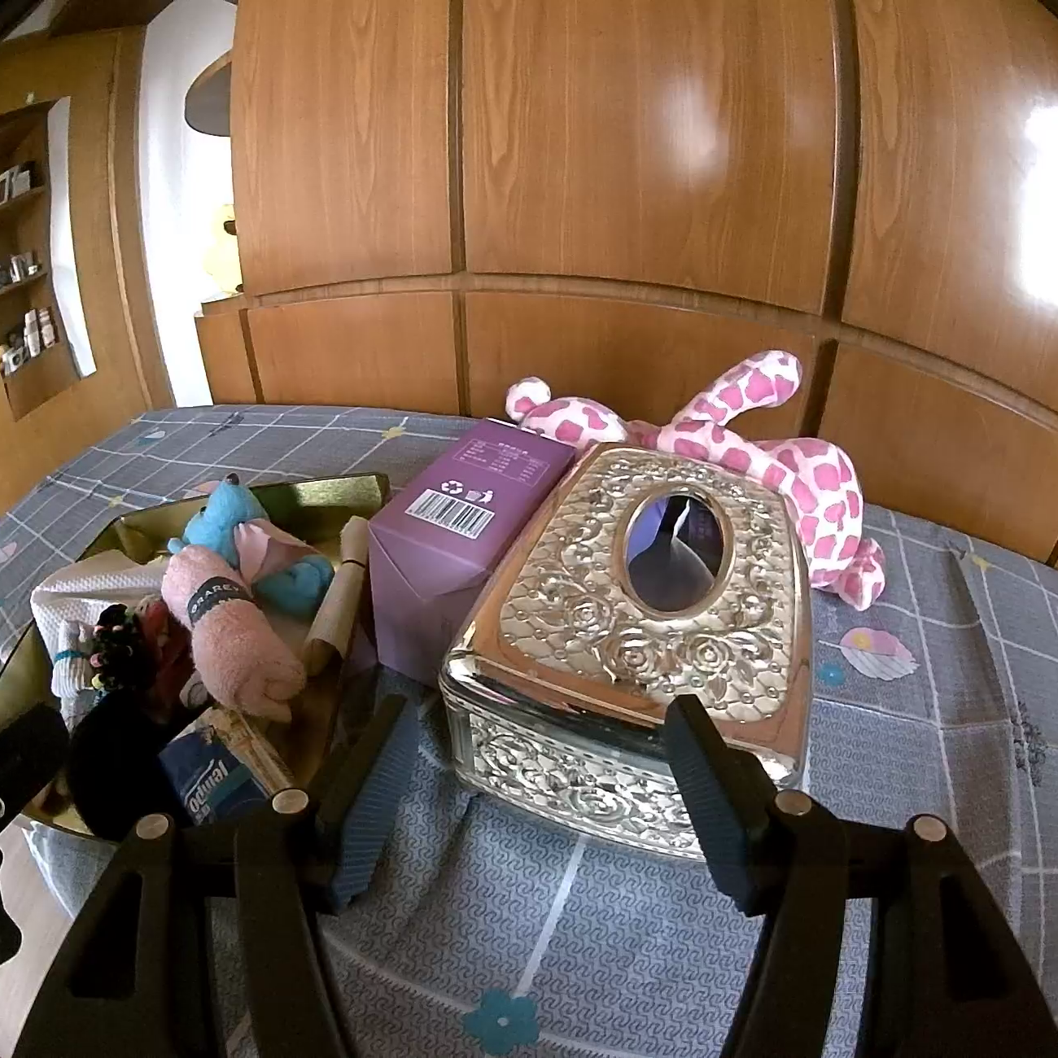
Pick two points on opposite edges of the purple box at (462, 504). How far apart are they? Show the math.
Real span ≈ 14.0 cm
Edge pixels: (377, 645), (511, 426)
Span in the image = sqrt((511 - 377)^2 + (645 - 426)^2) = 257 px
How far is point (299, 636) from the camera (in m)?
0.246
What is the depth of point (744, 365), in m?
0.285
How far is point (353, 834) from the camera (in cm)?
7.1
